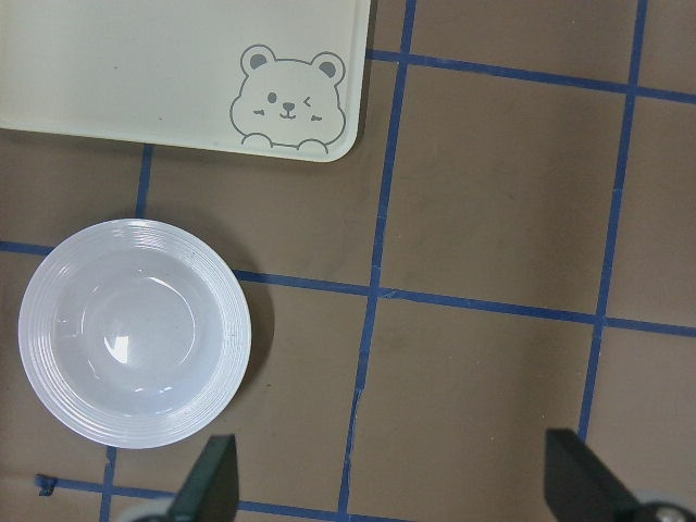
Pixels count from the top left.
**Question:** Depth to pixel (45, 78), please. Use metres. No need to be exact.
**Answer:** 0.50 m.

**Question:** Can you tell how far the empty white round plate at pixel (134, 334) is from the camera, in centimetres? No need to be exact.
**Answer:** 51 cm.

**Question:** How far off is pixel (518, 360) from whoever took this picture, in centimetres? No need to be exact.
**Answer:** 52 cm.

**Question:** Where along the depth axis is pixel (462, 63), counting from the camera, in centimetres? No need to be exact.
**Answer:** 51 cm.

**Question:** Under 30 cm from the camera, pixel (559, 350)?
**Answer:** No.

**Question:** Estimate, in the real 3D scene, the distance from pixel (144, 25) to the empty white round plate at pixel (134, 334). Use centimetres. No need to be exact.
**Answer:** 31 cm.

